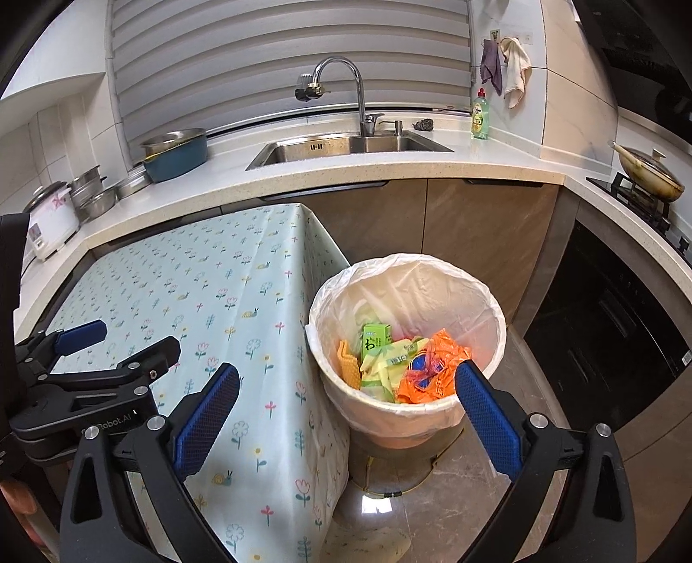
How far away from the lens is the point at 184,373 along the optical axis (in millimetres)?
251

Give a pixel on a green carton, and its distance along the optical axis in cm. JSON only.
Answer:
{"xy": [375, 340], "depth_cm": 43.9}

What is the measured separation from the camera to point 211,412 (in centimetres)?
8.1

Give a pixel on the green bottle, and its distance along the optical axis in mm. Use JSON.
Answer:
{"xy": [480, 114], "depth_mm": 793}

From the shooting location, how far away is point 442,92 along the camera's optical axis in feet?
3.013

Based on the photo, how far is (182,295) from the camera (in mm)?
355

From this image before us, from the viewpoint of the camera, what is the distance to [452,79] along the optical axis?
0.871 metres

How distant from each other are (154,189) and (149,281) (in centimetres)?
54.1

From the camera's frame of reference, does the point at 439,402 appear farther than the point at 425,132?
No

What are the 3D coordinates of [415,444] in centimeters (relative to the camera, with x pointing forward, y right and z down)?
(41.4, 12.2, 27.5)

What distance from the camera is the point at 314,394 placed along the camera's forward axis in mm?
276

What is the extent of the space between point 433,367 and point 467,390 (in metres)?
0.305

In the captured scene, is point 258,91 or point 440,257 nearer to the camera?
point 440,257

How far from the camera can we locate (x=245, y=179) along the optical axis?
0.548m

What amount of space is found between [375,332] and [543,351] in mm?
876

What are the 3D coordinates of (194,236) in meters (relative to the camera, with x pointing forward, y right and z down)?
(0.503, -0.329, -0.118)

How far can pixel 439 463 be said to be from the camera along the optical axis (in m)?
0.749

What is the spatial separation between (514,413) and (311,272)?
40.3cm

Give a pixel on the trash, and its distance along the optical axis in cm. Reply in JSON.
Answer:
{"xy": [402, 361], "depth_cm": 38.4}

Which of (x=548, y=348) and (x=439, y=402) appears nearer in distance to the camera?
(x=439, y=402)
